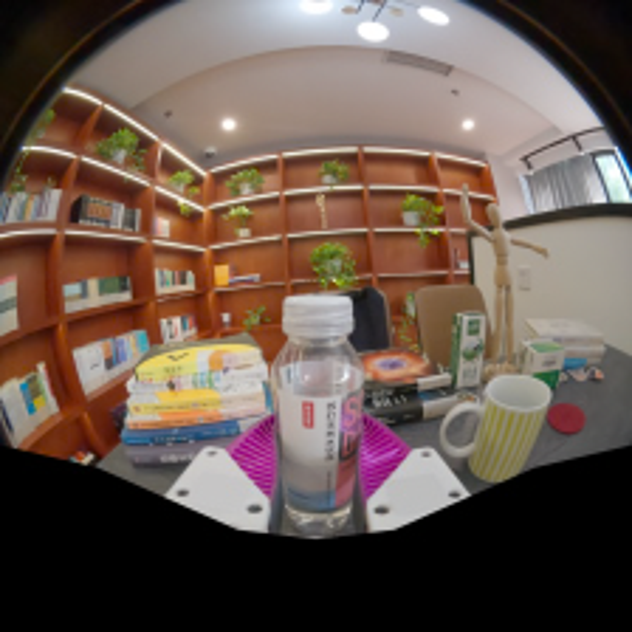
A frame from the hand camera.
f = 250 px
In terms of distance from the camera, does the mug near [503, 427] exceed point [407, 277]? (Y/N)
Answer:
N
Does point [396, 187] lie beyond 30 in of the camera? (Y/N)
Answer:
Y
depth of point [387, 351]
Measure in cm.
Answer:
47.2
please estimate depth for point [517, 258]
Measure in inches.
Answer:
30.5
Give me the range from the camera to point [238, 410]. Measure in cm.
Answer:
29.8
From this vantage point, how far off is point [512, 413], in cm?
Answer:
14.3
